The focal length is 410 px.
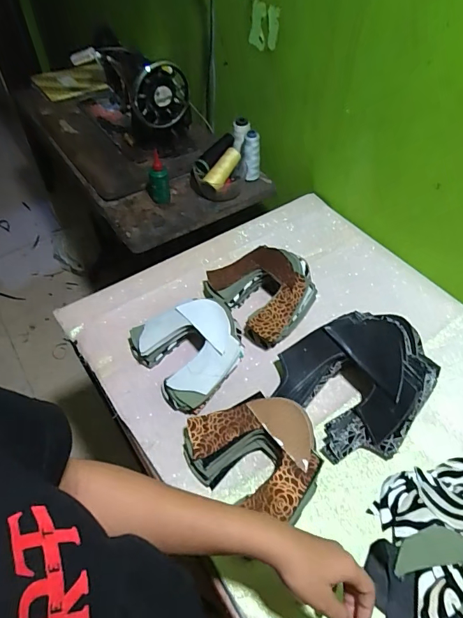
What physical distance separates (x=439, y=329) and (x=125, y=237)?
0.624 metres

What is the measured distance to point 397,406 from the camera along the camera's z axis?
1.822 feet

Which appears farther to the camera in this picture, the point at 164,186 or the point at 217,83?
the point at 217,83

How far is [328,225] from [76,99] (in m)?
0.786

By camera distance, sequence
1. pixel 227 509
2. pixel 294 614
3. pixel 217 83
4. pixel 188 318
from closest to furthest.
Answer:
pixel 227 509, pixel 294 614, pixel 188 318, pixel 217 83

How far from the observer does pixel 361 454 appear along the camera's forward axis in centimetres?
57.3

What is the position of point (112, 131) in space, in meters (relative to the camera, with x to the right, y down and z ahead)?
(-0.301, -0.447, 1.038)

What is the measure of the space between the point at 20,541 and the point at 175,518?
223 mm

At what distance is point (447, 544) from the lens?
0.485 metres

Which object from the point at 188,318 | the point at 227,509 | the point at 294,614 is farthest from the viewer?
the point at 188,318

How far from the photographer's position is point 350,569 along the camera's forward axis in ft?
1.294

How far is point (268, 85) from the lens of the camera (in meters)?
1.000

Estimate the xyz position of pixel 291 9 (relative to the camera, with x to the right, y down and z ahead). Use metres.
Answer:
(0.107, -0.536, 0.737)

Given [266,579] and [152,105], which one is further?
[152,105]

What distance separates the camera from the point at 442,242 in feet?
2.425

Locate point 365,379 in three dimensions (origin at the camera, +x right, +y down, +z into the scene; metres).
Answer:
(0.206, 0.109, 0.633)

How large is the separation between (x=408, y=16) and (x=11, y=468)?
2.489 ft

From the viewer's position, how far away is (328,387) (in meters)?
0.642

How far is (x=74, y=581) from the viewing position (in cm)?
18.0

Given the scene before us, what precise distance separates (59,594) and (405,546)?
456 mm

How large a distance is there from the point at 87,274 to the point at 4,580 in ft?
5.588

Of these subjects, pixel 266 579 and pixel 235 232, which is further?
pixel 235 232

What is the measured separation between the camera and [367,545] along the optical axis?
50.6 centimetres
